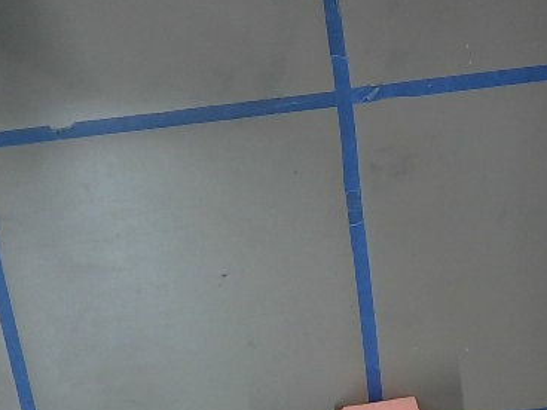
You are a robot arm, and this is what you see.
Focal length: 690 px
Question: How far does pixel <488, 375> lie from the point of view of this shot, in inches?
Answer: Estimated at 18.5in.

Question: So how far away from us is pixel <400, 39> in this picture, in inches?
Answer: Estimated at 16.7in.

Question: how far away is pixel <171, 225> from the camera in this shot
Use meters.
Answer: Its depth is about 0.462m.

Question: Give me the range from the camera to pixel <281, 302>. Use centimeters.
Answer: It's 46.8cm away.

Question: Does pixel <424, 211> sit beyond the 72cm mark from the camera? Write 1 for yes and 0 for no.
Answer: 0

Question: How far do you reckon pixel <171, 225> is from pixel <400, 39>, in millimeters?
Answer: 190mm or so.

